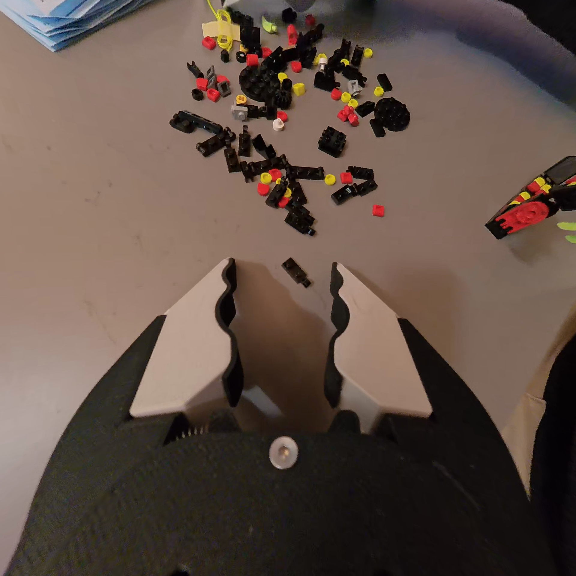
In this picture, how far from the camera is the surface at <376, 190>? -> Approximately 0.188 m.
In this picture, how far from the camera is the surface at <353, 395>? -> Approximately 0.068 m.
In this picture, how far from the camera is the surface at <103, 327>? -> Approximately 0.131 m.
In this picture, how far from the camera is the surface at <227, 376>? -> Approximately 0.070 m.
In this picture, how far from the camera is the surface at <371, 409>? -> Approximately 0.065 m.
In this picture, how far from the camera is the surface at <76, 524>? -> Approximately 0.044 m.
